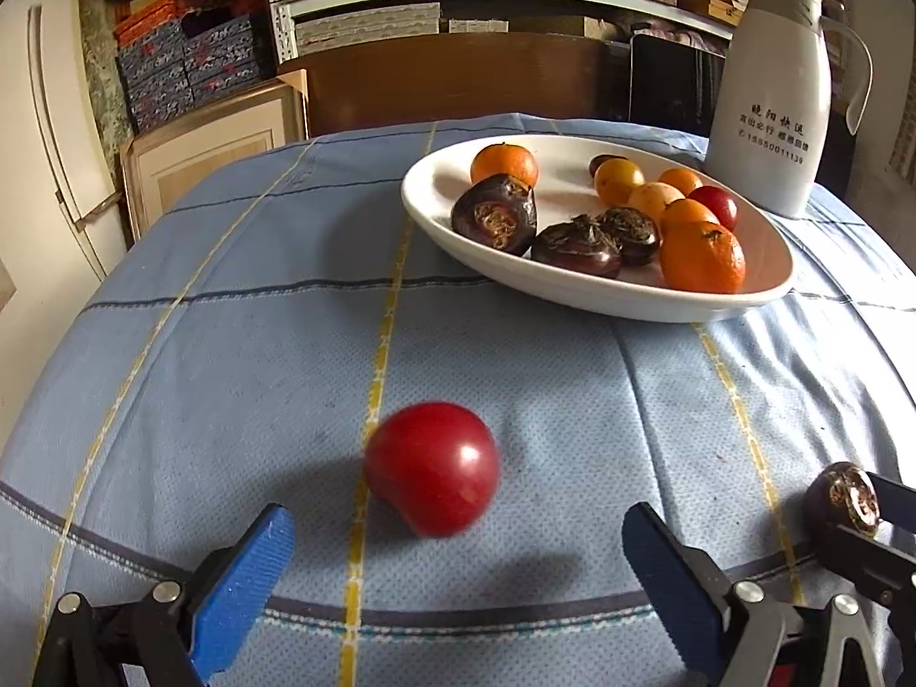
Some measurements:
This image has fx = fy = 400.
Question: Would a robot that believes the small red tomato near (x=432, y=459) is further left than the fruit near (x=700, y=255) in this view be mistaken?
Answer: no

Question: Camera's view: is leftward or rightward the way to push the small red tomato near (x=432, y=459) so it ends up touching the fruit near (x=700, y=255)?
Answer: rightward

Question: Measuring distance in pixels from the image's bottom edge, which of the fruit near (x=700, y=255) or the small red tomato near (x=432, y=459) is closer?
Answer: the small red tomato

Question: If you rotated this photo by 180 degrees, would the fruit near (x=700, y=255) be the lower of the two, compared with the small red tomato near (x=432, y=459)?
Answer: yes

